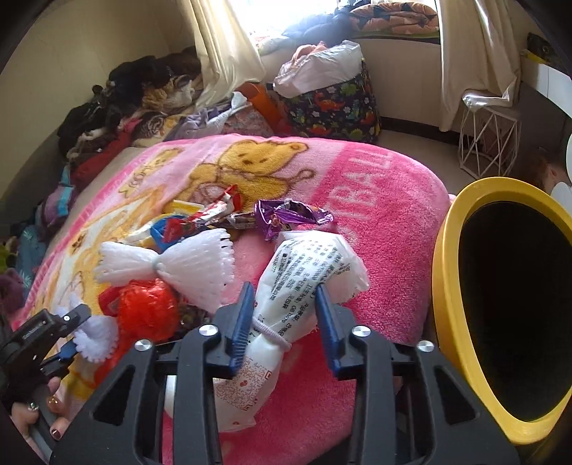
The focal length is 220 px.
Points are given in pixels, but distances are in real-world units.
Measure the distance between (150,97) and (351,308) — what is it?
173.7 centimetres

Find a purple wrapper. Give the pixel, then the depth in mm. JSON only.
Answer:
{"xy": [286, 214], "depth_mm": 191}

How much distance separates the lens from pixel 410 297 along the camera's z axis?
155 millimetres

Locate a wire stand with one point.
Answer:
(490, 142)

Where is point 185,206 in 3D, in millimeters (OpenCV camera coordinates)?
(-111, -32, 227)

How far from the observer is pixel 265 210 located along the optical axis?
22.1cm

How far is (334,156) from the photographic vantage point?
0.900 ft

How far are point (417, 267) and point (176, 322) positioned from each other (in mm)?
201

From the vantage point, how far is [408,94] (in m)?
0.954

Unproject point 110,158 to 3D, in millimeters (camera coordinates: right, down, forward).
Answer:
(-1169, -513, 1055)

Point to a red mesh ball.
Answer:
(146, 311)

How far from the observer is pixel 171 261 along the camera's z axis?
0.502 ft

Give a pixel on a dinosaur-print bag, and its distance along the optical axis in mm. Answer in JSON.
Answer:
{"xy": [332, 107], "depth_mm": 911}

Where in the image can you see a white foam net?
(171, 260)

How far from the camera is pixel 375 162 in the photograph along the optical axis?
0.822 feet

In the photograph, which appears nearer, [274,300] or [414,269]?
[274,300]

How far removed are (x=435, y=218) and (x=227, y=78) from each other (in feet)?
5.465

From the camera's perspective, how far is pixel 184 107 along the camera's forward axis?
1.330 meters

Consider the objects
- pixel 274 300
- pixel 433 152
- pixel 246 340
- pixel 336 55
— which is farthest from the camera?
pixel 433 152

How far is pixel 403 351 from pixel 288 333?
6.0 cm

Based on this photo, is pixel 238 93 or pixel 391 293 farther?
pixel 238 93

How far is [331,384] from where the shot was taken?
0.408ft

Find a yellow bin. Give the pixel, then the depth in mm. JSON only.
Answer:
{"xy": [450, 286], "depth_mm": 111}
